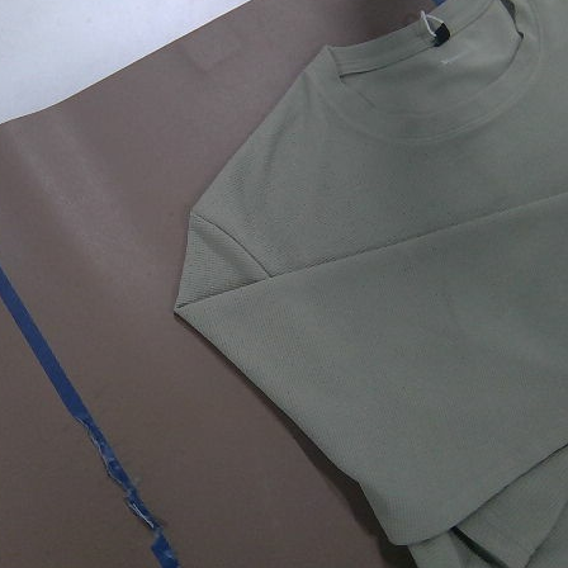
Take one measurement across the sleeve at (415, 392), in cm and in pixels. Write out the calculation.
Actual span ≈ 18.9 cm
Edges: (402, 242), (429, 537)
Apparent span = √((429 - 402)² + (537 - 242)²) = 296 px
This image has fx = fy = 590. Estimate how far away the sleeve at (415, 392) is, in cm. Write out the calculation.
Depth = focal length × actual span / apparent span = 590 × 18.9 / 296 = 37.7 cm
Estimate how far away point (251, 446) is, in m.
0.372
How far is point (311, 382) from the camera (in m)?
0.384
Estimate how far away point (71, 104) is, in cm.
42.8
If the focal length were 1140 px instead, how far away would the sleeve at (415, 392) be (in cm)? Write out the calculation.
Depth = focal length × actual span / apparent span = 1140 × 18.9 / 296 = 72.8 cm
